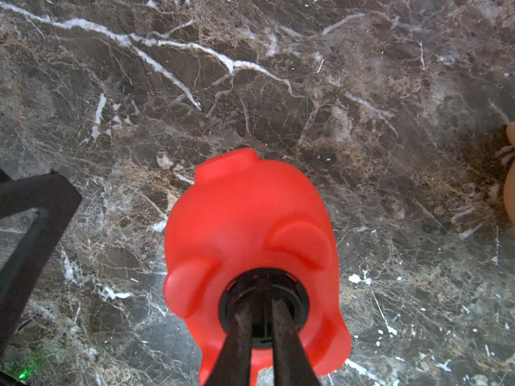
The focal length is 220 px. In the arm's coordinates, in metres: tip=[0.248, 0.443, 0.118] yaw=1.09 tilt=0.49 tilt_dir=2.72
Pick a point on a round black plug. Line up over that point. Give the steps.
Round black plug: pixel (298, 298)
Where the gripper would land: (262, 315)
Offset right in the image: about 0.016 m
Offset up in the image: about 0.005 m
Image right, in the arm's axes = (cos(yaw), sin(yaw)) = (cos(1.09), sin(1.09)) = (0.462, 0.887)
Image up, in the arm's axes = (-sin(yaw), cos(yaw)) = (-0.887, 0.462)
Move = offset right * image right + offset up * image up = 0.016 * (0.462, 0.887) + 0.005 * (-0.887, 0.462) = (0.003, 0.017) m
New position = tip + move = (0.248, 0.443) + (0.003, 0.017) = (0.251, 0.460) m
Distance to move = sqrt(0.003^2 + 0.017^2) = 0.017 m
Lined up before the move (within 0.02 m)? 0.017 < 0.02, so yes
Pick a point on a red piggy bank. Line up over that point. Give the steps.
Red piggy bank: pixel (247, 214)
Where the gripper would land: (262, 315)
Offset right in the image: about -0.008 m
Offset up in the image: about 0.041 m
Image right, in the arm's axes = (cos(yaw), sin(yaw)) = (cos(1.09), sin(1.09)) = (0.462, 0.887)
Image up, in the arm's axes = (-sin(yaw), cos(yaw)) = (-0.887, 0.462)
Move = offset right * image right + offset up * image up = -0.008 * (0.462, 0.887) + 0.041 * (-0.887, 0.462) = (-0.040, 0.012) m
New position = tip + move = (0.248, 0.443) + (-0.040, 0.012) = (0.208, 0.455) m
Distance to move = sqrt((-0.040)^2 + 0.012^2) = 0.042 m
Lined up before the move (within 0.02 m)? 0.042 >= 0.02, so no
